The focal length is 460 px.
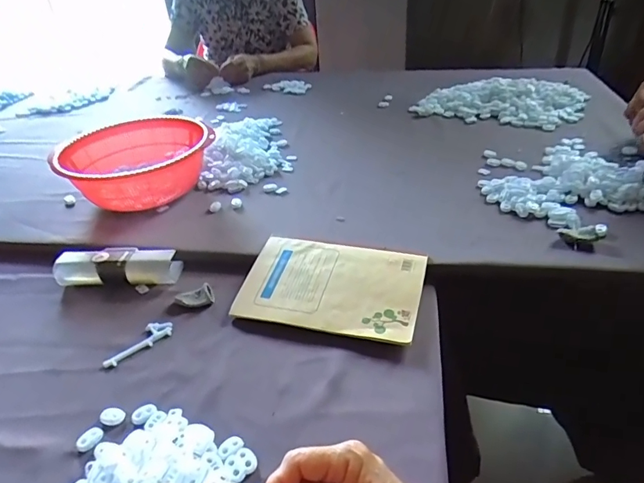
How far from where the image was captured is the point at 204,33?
5.265 feet

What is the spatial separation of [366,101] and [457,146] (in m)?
0.296

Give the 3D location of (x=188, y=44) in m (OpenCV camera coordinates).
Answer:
(-0.465, -0.685, 1.613)

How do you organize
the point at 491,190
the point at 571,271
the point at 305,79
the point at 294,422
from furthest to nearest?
1. the point at 305,79
2. the point at 491,190
3. the point at 571,271
4. the point at 294,422

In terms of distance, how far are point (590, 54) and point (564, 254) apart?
219.5cm

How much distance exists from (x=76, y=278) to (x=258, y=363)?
286 mm

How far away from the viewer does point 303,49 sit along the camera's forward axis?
1.506 m

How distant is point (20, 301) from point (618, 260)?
747 millimetres

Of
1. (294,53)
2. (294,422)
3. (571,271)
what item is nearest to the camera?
(294,422)

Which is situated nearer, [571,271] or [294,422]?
[294,422]

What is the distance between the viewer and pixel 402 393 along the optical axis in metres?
0.439

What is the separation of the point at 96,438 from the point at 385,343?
286mm

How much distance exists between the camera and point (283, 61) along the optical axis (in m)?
1.490

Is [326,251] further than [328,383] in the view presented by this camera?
Yes

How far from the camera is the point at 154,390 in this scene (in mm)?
461

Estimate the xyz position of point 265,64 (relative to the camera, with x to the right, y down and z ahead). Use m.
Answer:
(-0.180, -0.560, 1.469)

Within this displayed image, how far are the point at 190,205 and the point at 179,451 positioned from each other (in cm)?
42.7

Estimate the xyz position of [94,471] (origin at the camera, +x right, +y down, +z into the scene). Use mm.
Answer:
(-188, 190, 383)

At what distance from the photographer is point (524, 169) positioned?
772mm

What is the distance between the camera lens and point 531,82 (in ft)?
3.502

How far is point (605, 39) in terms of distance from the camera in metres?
2.248

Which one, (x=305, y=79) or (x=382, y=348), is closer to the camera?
(x=382, y=348)

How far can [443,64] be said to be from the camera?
1348mm
